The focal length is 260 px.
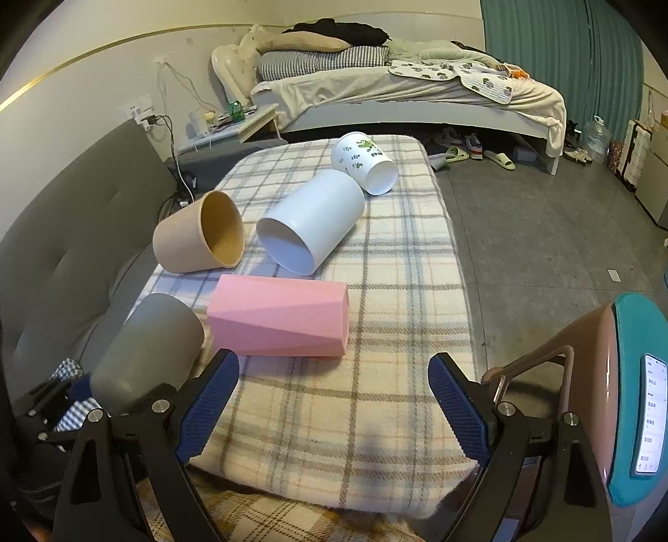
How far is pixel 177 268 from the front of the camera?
271 millimetres

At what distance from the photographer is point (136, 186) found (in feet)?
2.37

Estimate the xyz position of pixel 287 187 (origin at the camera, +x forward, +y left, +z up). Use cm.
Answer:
(39.9, 7.5, 13.4)

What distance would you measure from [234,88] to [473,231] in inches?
61.67

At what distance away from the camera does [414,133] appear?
1558mm

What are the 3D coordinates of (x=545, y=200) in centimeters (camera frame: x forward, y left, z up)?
(104.9, -116.4, 40.4)

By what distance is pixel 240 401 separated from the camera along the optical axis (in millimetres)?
180

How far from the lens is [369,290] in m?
0.23

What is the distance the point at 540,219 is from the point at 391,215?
1.16m

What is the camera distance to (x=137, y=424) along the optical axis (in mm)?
53

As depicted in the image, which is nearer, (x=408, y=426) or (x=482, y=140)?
(x=408, y=426)

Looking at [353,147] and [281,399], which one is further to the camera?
[353,147]

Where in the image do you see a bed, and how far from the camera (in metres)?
[398, 95], 1.177 metres

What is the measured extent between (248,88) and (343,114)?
671 millimetres

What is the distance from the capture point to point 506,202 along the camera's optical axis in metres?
1.07

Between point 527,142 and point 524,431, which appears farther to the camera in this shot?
point 527,142

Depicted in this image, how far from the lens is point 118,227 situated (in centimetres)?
66.1

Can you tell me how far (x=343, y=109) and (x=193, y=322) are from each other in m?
1.49
